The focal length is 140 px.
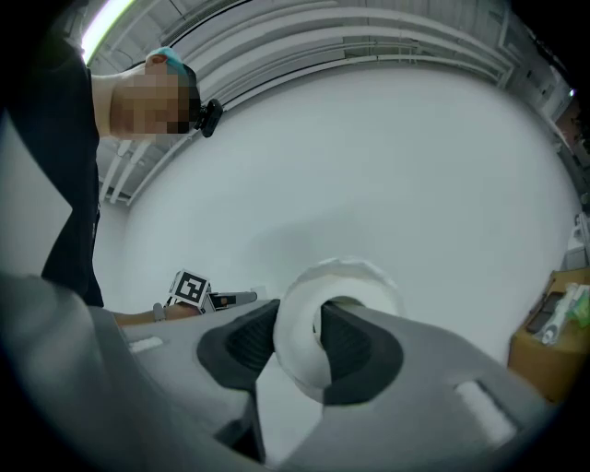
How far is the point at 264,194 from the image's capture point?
549 millimetres

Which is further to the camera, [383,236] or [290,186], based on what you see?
[290,186]

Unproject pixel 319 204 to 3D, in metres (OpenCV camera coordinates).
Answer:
(0.079, -0.103, 0.474)

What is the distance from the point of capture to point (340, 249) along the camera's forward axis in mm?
413

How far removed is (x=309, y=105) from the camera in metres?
0.679

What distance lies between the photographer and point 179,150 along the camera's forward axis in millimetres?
1065

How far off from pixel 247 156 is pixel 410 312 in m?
0.941

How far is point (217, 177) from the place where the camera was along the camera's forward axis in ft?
2.247

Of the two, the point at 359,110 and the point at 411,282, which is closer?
the point at 411,282

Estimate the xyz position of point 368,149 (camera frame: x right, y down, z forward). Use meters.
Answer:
(0.294, -0.346, 0.487)

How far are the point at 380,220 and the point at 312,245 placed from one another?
233 millimetres

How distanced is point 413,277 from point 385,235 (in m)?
0.154

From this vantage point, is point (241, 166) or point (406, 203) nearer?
point (406, 203)

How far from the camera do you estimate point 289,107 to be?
0.724m

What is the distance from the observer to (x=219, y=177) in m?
0.677

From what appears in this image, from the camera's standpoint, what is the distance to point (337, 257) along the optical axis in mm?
408

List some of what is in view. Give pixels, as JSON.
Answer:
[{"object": "new roll", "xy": [298, 355]}]

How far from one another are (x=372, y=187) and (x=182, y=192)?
109.6 cm
